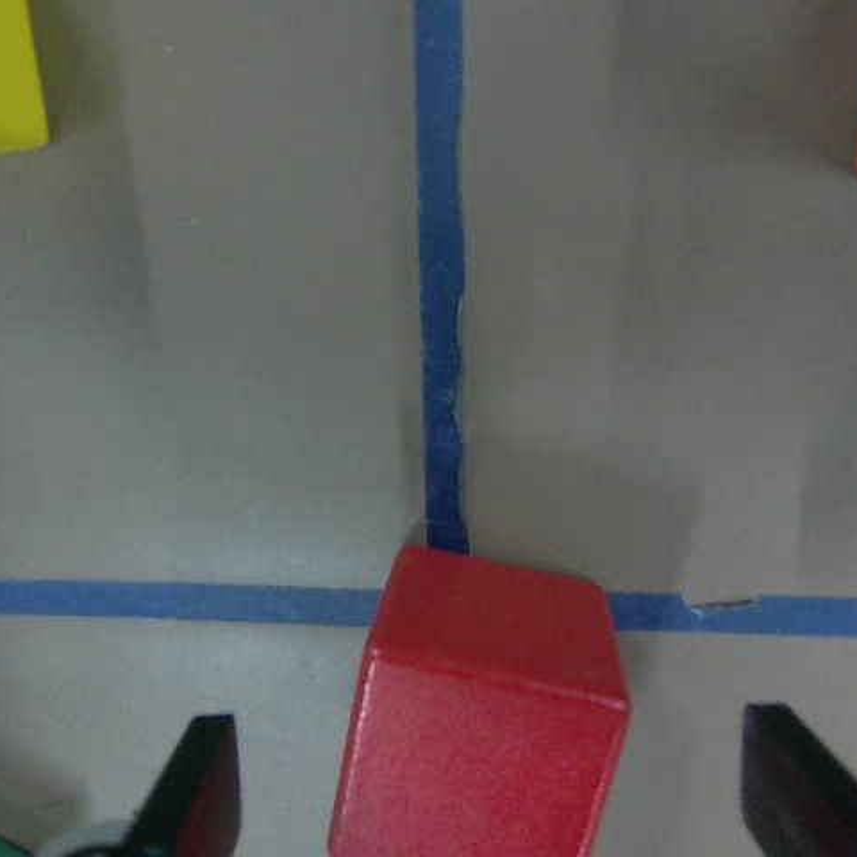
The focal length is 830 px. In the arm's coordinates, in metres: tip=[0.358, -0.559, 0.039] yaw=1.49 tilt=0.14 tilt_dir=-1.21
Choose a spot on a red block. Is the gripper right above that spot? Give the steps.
Red block: at (493, 709)
Spot straight below the gripper: (484, 727)
Error right in the image ≈ 0.002 m
Error up in the image ≈ 0.008 m
Image right, in the arm's axes = (cos(yaw), sin(yaw)) = (cos(1.49), sin(1.49)) = (0.081, 0.997)
Image up, in the arm's axes = (-sin(yaw), cos(yaw)) = (-0.997, 0.081)
Move = error right × image right + error up × image up = 0.002 × (0.081, 0.997) + 0.008 × (-0.997, 0.081) = (-0.008, 0.003) m
Target = tip + move = (0.358, -0.559) + (-0.008, 0.003) = (0.350, -0.556) m
Length of the move = √((-0.008)² + 0.003²) = 0.009 m
Lined up (within 0.02 m)? 0.009 < 0.02, so yes
